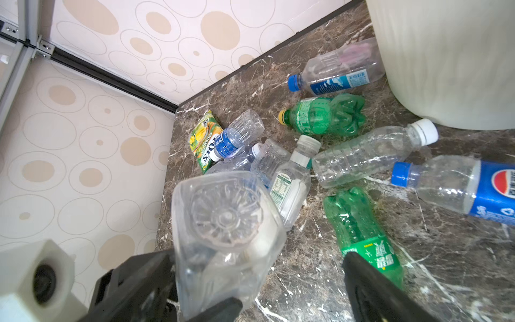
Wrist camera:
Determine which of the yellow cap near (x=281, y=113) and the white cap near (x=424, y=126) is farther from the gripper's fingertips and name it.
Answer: yellow cap
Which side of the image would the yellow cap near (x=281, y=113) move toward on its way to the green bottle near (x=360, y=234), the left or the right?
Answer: right
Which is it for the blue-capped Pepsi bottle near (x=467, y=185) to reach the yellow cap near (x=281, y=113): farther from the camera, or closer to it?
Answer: farther
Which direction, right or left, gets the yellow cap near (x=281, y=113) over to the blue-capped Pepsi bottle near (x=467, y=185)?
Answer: right
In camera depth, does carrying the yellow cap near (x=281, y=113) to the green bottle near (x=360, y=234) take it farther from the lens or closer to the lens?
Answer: closer
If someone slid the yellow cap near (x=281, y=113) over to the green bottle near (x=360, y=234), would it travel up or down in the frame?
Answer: down
